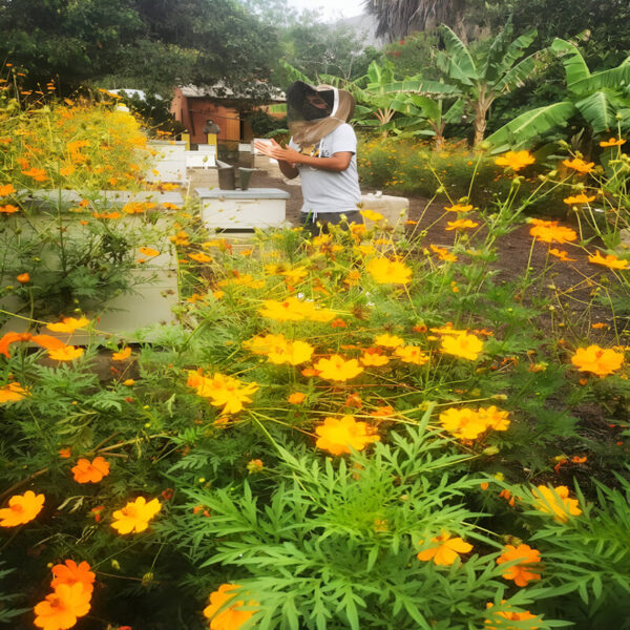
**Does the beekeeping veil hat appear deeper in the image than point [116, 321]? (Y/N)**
Y

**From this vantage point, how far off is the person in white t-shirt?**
about 388cm

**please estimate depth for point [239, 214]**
about 412cm

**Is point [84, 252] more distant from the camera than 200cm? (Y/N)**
Y

